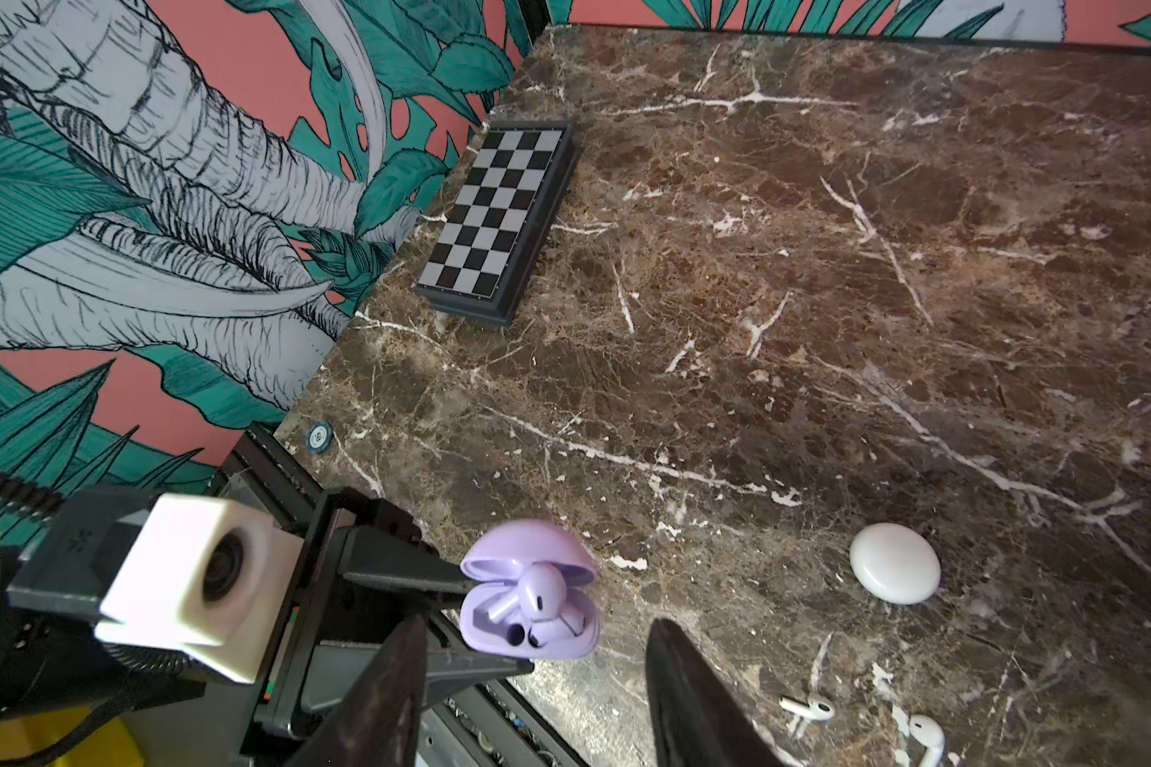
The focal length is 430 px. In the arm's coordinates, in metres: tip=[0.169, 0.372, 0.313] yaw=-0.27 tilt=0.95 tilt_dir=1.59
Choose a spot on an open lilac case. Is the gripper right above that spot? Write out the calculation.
Open lilac case: at (531, 598)
Spot straight below the gripper: (593, 629)
Error right in the picture ≈ -0.017 m
Error up in the picture ≈ 0.009 m
Picture right, in the arm's axes = (cos(yaw), sin(yaw)) = (cos(-0.27), sin(-0.27)) = (0.964, -0.267)
Picture up, in the arm's axes = (-sin(yaw), cos(yaw)) = (0.267, 0.964)
Move = error right × picture right + error up × picture up = -0.017 × (0.964, -0.267) + 0.009 × (0.267, 0.964) = (-0.014, 0.013) m
New position = tip + move = (0.169, 0.372) + (-0.014, 0.013) = (0.155, 0.385) m
Length of the move = √((-0.014)² + 0.013²) = 0.019 m
Lined up (within 0.02 m)? 0.019 < 0.02, so yes
